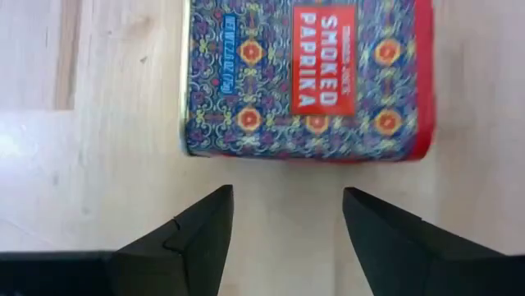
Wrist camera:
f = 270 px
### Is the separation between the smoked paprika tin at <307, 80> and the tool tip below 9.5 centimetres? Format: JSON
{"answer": true}

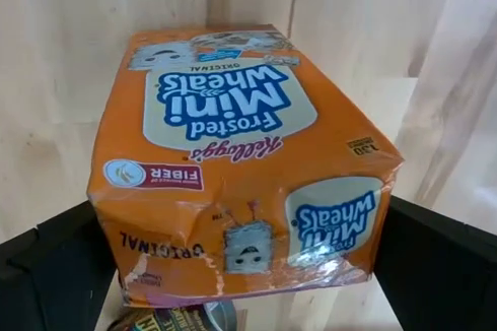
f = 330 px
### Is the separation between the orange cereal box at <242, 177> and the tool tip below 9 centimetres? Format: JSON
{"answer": true}

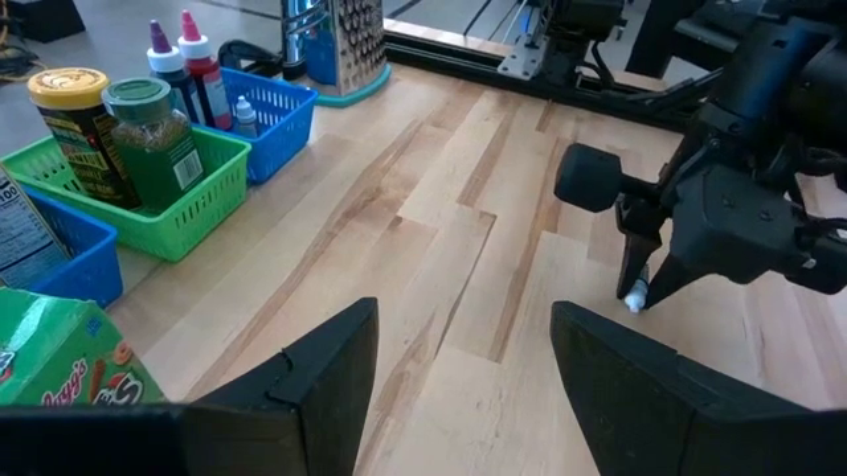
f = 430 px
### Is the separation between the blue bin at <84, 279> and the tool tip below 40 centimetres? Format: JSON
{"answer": true}

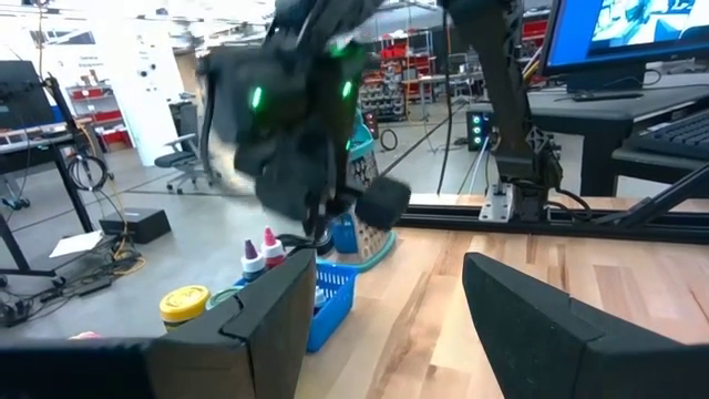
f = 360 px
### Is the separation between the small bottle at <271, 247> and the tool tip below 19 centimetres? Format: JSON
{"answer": false}

